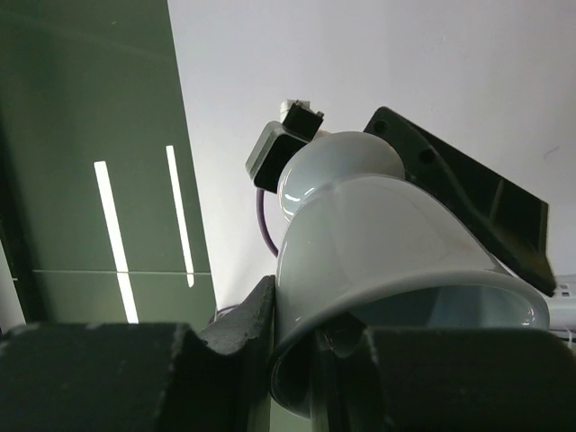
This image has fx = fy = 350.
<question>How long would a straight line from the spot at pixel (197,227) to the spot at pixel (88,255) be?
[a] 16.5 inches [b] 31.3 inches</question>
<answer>[a] 16.5 inches</answer>
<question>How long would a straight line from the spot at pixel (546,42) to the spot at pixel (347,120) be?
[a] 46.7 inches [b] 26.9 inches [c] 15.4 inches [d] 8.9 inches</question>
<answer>[c] 15.4 inches</answer>
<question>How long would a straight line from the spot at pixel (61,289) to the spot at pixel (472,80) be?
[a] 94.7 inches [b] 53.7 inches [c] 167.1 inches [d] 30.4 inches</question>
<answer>[b] 53.7 inches</answer>
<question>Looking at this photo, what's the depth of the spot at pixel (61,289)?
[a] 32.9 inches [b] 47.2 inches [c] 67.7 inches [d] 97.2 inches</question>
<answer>[b] 47.2 inches</answer>
